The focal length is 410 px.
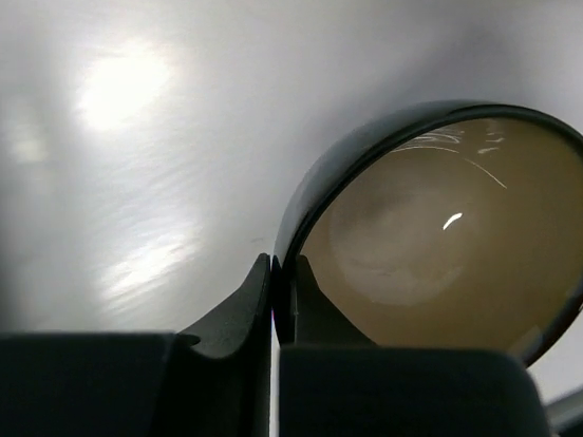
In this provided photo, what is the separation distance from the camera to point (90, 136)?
191 mm

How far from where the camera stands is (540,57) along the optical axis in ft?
0.60

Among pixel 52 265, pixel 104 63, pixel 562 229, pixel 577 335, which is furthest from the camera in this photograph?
pixel 577 335

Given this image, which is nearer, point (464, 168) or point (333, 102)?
point (464, 168)

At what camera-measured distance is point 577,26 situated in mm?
180

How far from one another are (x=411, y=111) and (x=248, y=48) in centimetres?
7.8

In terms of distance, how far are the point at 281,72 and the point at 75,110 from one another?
9.4 cm

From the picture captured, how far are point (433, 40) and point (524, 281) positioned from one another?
0.11 meters

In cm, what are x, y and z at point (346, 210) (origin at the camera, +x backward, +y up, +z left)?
(-18.0, 0.4, -2.4)

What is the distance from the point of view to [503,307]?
0.562ft

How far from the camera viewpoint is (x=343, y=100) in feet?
0.62

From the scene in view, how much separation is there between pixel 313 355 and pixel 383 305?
16.0 centimetres

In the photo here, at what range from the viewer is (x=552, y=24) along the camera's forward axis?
17.9cm

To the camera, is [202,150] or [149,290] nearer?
[202,150]

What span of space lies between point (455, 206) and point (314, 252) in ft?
0.21

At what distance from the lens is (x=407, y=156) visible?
0.552 feet

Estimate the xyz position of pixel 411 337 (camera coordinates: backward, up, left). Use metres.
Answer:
(-0.177, -0.051, -0.052)

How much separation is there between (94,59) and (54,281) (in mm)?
115

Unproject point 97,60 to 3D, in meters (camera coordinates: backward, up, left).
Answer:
(-0.179, 0.068, 0.084)

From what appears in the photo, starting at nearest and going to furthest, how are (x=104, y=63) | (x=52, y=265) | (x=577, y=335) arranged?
(x=104, y=63), (x=52, y=265), (x=577, y=335)

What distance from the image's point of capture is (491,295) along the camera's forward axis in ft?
0.57

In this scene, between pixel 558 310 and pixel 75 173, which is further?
pixel 75 173

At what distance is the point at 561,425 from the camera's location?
26.5 cm
